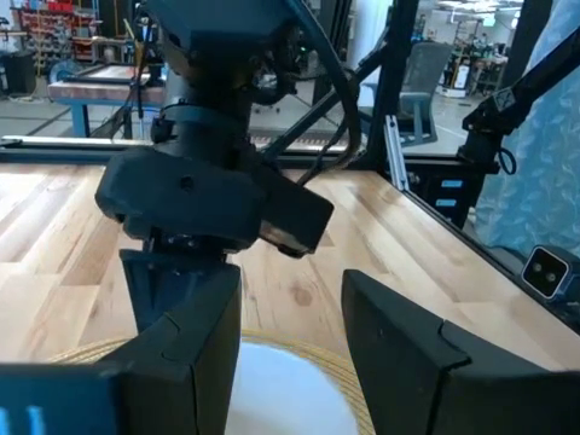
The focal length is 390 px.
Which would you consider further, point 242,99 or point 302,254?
point 302,254

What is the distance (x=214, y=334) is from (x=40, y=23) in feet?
14.491

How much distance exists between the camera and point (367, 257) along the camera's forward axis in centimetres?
48.9

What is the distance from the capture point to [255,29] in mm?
176

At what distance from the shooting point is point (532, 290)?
0.444 meters

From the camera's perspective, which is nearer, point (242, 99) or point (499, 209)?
point (242, 99)

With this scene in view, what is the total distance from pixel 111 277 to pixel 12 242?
0.152m

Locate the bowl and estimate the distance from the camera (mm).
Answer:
(279, 389), 216 mm

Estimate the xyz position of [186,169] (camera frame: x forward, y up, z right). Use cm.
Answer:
(15.9, 2.0, -4.3)

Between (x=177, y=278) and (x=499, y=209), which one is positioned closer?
(x=177, y=278)

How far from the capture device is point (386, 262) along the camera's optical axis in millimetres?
484

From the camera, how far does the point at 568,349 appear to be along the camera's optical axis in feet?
1.224

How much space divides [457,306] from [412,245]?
128mm

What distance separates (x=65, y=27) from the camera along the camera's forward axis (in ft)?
11.285

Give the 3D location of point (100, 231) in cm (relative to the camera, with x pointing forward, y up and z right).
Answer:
(48.5, -1.8, -24.3)

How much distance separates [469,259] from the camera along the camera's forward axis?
51.0 cm

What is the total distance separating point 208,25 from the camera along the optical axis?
6.65 inches

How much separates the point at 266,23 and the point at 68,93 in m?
1.558
